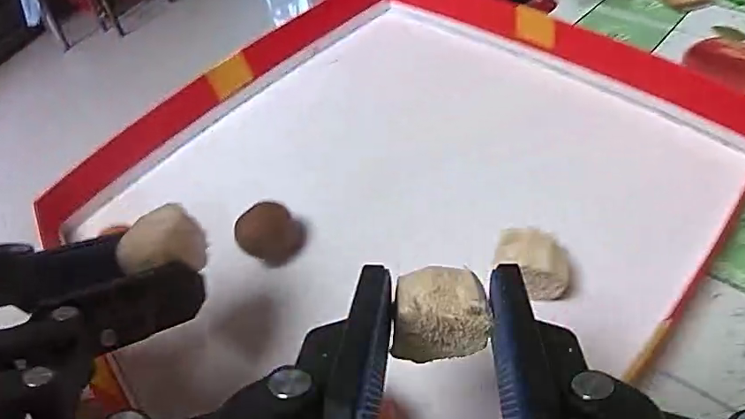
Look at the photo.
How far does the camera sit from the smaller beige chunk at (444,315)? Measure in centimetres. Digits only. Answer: 10.8
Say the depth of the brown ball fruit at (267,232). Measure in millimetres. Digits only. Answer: 203
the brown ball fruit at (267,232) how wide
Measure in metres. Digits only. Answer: 0.026
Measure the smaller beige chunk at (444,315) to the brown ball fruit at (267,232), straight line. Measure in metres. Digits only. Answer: 0.116
